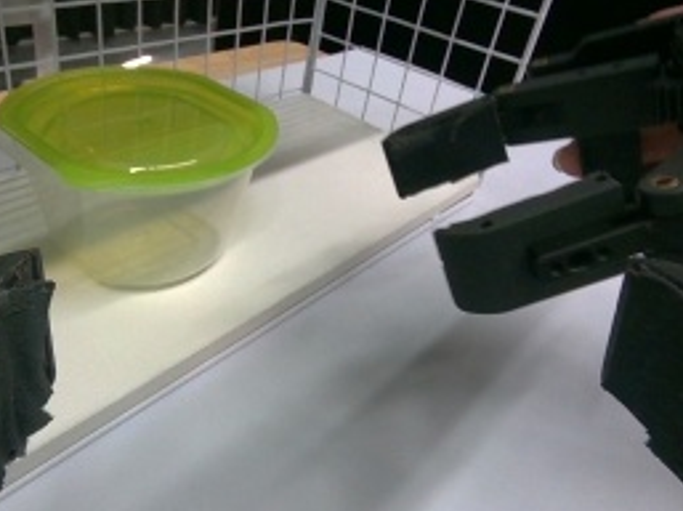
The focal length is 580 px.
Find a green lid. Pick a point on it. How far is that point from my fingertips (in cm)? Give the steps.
Where the fingertips would meet: pixel (322, 294), depth ≈ 11.4 cm
Green lid: pixel (147, 129), depth ≈ 25.6 cm
Forward = object depth - fingertip depth = 25.6 - 11.4 = 14.2 cm
Right of the fingertips ≈ -6.6 cm
Down from the fingertips ≈ -6.4 cm
Distance = √(forward² + right² + down²) = √(14.2² + (-6.6)² + (-6.4)²) = 16.9 cm
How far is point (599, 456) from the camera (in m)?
0.22
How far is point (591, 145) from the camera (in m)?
0.19
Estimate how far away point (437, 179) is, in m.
0.21
